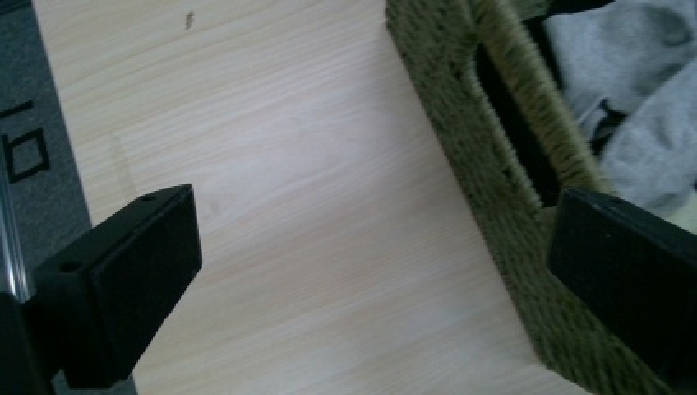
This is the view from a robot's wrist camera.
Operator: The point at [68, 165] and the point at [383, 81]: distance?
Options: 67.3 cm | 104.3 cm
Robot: 104.3 cm
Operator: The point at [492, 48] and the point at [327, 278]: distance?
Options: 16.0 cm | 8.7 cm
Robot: 16.0 cm
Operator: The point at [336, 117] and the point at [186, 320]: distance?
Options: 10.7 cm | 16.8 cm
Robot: 16.8 cm
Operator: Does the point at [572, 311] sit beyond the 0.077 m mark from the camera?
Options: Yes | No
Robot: Yes
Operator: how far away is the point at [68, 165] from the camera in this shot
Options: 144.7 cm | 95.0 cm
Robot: 95.0 cm
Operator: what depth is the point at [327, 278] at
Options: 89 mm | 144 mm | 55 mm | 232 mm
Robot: 232 mm
